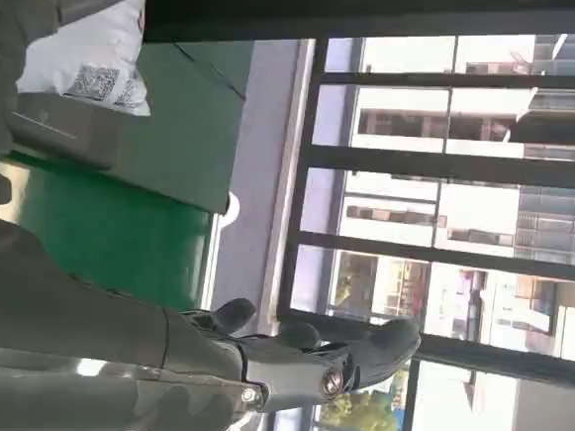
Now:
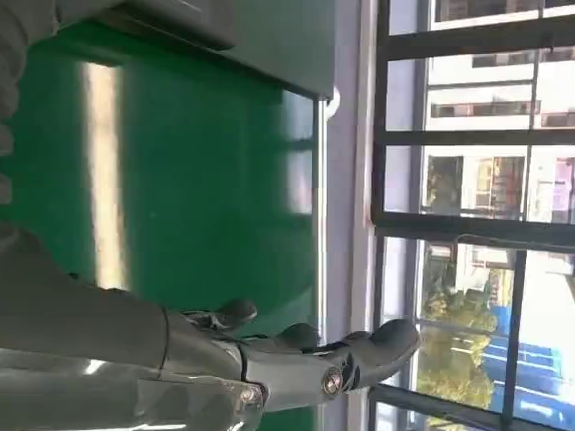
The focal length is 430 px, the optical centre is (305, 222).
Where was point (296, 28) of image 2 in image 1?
[194, 148]
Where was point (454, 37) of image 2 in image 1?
[369, 156]
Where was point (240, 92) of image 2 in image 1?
[126, 205]
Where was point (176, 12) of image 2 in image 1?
[47, 141]
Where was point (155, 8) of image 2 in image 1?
[23, 137]
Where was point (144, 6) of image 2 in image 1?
[10, 135]
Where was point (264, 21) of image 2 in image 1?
[158, 142]
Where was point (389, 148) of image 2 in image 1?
[301, 247]
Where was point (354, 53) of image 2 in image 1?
[282, 152]
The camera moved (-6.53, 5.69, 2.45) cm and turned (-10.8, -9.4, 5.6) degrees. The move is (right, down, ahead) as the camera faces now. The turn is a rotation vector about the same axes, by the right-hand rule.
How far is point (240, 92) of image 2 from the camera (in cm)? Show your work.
Same point in image 1: (126, 205)
Lens distortion: small
Corrected for the turn = (126, 205) rotated by (10.8, 9.4, -5.6) degrees = (197, 139)
Parallax in y = 139 − 92 = 47 px
Pixels from centre = 139 − 222 = -83 px
Depth = (focal length × move down − pixels from centre × move ahead) ÷ parallax = (430 × 5.69 − (-83) × 2.45) ÷ 47 = (2446.7 − (-203.35)) ÷ 47 = 2650.05 ÷ 47 = 56.4 cm
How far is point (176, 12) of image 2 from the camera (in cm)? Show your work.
Same point in image 1: (47, 141)
Lens distortion: small
Corrected for the turn = (47, 141) rotated by (10.8, 9.4, -5.6) degrees = (116, 85)
Parallax in y = 85 − 12 = 73 px
Pixels from centre = 85 − 222 = -137 px
Depth = (focal length × move down − pixels from centre × move ahead) ÷ parallax = (430 × 5.69 − (-137) × 2.45) ÷ 73 = (2446.7 − (-335.65)) ÷ 73 = 2782.35 ÷ 73 = 38.1 cm
